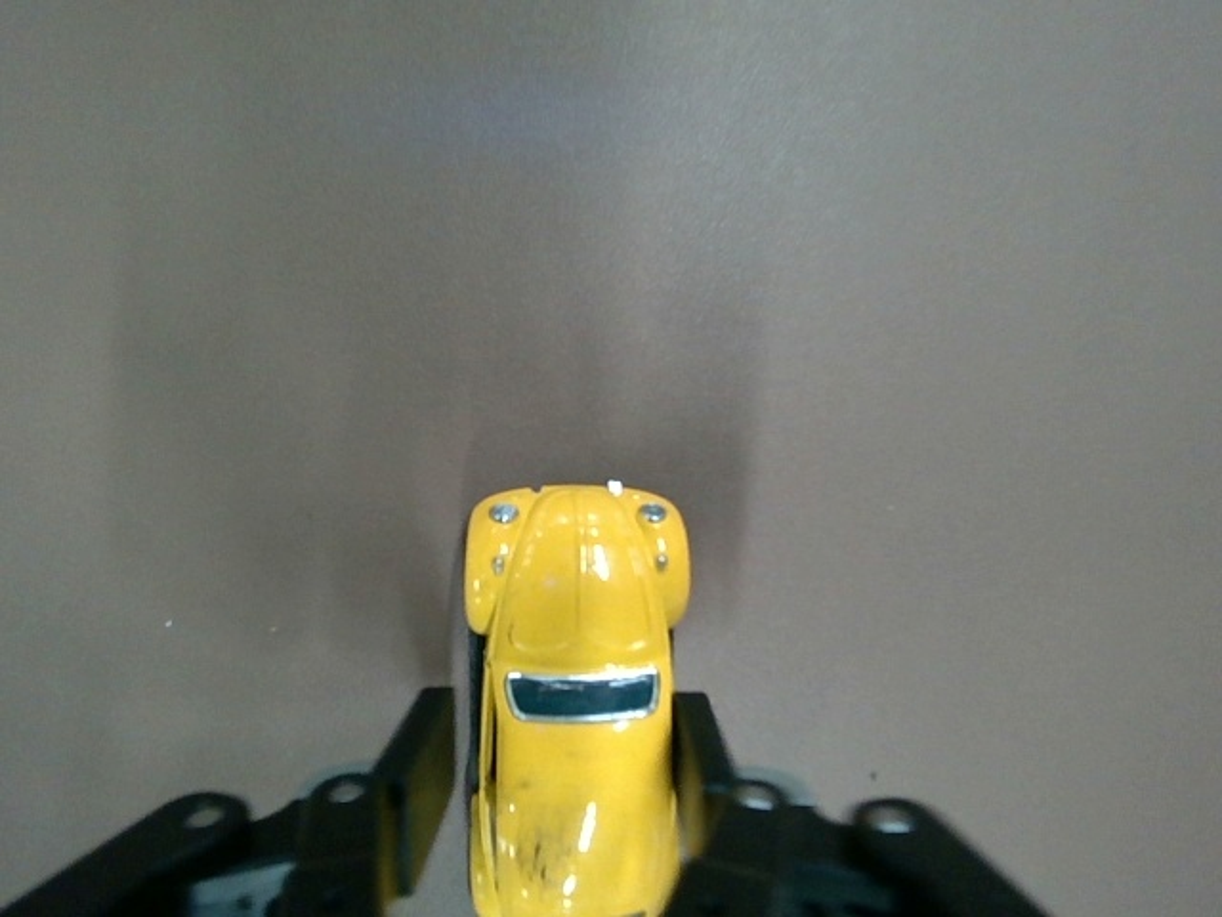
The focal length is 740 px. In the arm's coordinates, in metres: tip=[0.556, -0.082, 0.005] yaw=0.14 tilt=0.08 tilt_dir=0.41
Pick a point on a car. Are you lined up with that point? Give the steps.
Car: at (573, 652)
Spot straight below the gripper: (567, 730)
Offset right in the picture ≈ 0.001 m
Offset up in the picture ≈ 0.028 m
Picture right, in the arm's axes = (cos(yaw), sin(yaw)) = (cos(0.14), sin(0.14)) = (0.990, 0.140)
Picture up, in the arm's axes = (-sin(yaw), cos(yaw)) = (-0.140, 0.990)
Move = offset right × picture right + offset up × picture up = 0.001 × (0.990, 0.140) + 0.028 × (-0.140, 0.990) = (-0.003, 0.028) m
Target = tip + move = (0.556, -0.082) + (-0.003, 0.028) = (0.553, -0.054) m
Distance to move = √((-0.003)² + 0.028²) = 0.028 m
Lined up (within 0.02 m)? 0.028 ≥ 0.02, so no
